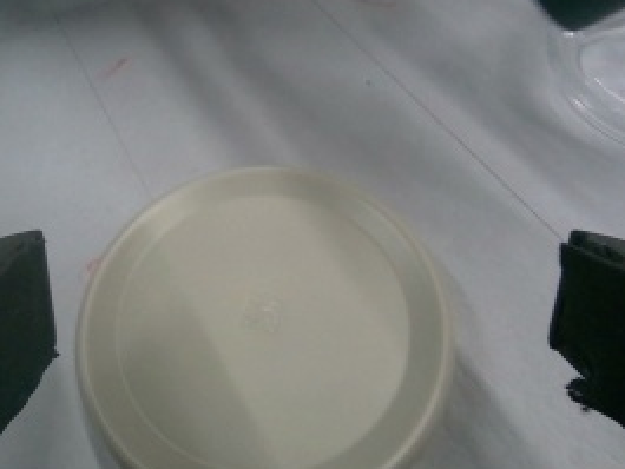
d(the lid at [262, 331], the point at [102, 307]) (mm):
40
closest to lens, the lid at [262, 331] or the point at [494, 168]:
lid at [262, 331]
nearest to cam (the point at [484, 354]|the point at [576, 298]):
point at [576, 298]
